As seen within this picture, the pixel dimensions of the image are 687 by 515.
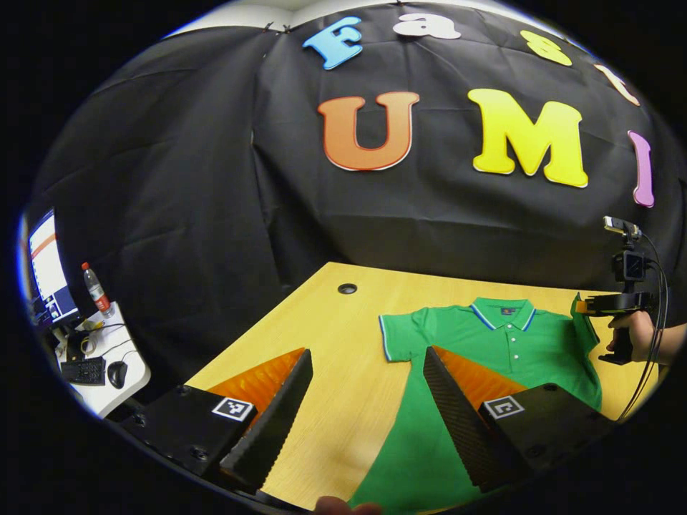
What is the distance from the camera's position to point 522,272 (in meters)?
0.498

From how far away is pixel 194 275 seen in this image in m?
0.599

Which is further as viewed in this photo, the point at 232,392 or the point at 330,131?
the point at 330,131

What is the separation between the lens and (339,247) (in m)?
0.719

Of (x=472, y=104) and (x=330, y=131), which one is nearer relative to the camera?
(x=472, y=104)

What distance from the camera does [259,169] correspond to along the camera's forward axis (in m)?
0.667

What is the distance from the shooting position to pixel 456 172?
1.629ft

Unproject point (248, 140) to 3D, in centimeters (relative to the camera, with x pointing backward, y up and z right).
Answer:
(-61.6, 43.2, -32.5)

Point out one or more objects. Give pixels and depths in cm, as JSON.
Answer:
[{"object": "shirt", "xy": [488, 350], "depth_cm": 32.0}]

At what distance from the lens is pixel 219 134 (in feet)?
1.758

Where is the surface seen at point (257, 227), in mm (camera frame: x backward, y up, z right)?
(-709, 112, -282)

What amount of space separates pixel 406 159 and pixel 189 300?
79.9 centimetres

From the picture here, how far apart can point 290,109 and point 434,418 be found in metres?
0.916

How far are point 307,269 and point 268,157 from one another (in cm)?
45.5

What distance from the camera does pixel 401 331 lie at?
1.373 feet

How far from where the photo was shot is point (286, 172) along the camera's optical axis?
0.652m

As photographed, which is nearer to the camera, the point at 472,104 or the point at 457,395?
the point at 457,395

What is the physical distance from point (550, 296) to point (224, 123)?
113.3 centimetres
